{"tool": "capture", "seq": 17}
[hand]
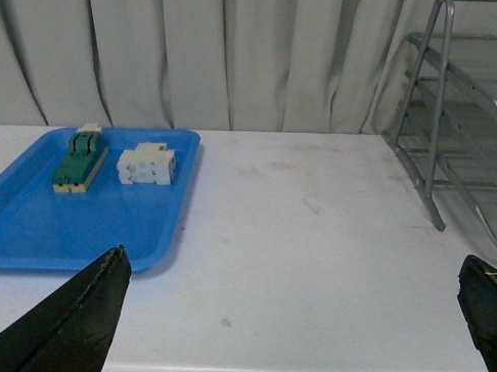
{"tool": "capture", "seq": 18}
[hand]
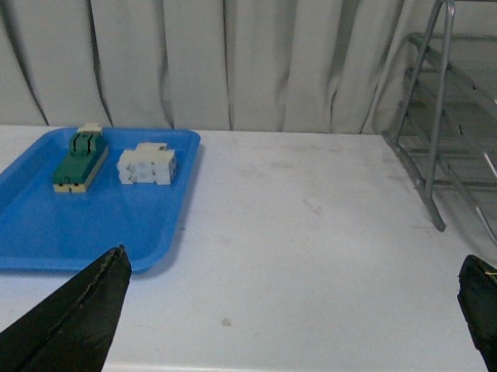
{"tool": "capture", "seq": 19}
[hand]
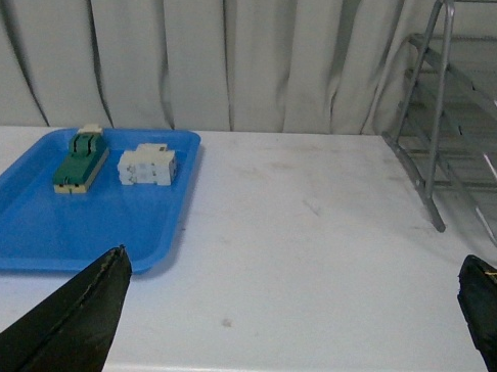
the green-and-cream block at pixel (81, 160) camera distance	60.8 cm.
